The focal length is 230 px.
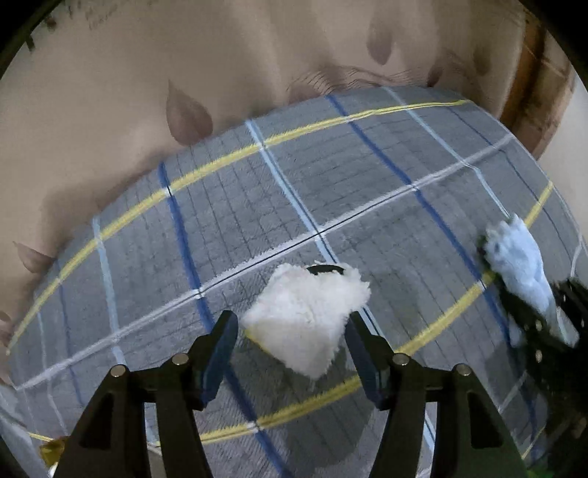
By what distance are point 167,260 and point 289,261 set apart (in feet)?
0.347

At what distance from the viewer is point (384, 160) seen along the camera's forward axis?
7.62 inches

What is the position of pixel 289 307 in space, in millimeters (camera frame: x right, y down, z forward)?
(0, 27, 108)

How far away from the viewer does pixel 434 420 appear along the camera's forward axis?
101 mm

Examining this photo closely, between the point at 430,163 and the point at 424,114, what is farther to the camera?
the point at 424,114

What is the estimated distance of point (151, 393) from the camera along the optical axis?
2.37 inches

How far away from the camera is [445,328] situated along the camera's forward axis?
0.421ft

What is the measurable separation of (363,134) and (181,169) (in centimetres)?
19.1

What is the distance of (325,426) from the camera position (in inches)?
4.49

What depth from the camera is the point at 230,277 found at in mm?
163

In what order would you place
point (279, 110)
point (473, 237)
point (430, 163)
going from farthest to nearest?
point (279, 110) → point (430, 163) → point (473, 237)

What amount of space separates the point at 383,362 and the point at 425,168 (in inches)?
7.83

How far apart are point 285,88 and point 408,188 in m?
0.168

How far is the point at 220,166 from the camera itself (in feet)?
0.644

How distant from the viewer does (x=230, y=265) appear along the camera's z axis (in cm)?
16.7

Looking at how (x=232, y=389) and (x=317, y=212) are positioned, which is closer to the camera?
(x=232, y=389)

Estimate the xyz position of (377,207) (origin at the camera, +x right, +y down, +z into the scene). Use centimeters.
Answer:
(7.2, -3.8, 17.4)

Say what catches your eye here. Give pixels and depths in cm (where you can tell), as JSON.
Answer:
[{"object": "blue sock", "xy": [519, 264]}, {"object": "plaid tablecloth", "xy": [330, 177], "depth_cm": 19.0}]
